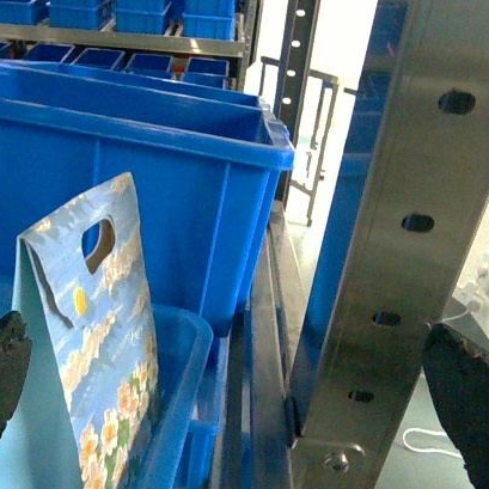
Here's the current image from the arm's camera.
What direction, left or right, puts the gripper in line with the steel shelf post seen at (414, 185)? right
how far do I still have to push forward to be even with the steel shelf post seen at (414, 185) about 9.7 cm
